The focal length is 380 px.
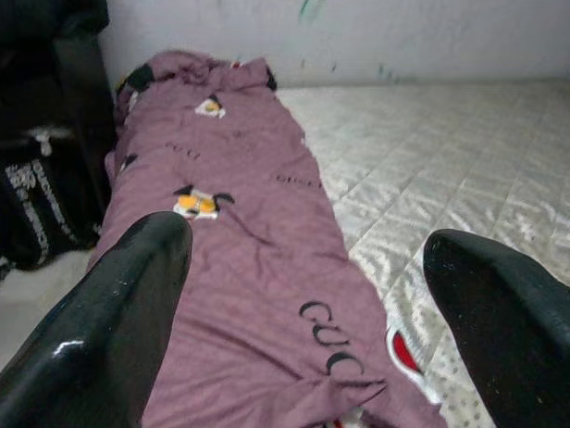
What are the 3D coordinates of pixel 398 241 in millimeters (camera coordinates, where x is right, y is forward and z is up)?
(208, 688, -51)

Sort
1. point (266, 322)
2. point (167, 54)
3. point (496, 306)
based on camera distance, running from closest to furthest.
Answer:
1. point (496, 306)
2. point (266, 322)
3. point (167, 54)

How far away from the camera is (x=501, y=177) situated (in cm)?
88.9

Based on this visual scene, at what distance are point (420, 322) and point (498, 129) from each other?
0.851 m

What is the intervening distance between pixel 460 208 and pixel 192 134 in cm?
65.0

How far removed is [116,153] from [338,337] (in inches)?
35.91

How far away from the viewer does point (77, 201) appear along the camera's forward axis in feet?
3.630

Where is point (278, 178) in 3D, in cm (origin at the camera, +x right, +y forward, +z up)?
(-1.5, 81.2, 7.7)

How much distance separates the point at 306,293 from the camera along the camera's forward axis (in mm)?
541

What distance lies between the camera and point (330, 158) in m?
0.947

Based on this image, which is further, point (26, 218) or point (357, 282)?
point (26, 218)

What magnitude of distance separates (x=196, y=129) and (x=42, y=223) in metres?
0.540

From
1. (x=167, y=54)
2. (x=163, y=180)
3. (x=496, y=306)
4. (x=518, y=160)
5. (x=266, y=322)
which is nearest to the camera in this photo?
(x=496, y=306)

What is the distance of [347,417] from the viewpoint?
15.03 inches

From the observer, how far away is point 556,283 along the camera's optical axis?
0.067 metres

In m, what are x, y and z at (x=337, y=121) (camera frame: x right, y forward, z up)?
(0.159, 1.143, 0.281)

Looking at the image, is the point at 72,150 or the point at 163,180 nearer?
the point at 163,180

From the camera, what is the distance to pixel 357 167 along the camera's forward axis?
0.913m

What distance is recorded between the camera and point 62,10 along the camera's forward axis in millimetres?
822

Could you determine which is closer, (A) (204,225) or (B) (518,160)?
(A) (204,225)

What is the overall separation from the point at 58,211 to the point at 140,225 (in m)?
1.172

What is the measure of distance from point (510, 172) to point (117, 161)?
3.448ft

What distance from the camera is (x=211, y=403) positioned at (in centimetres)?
40.9
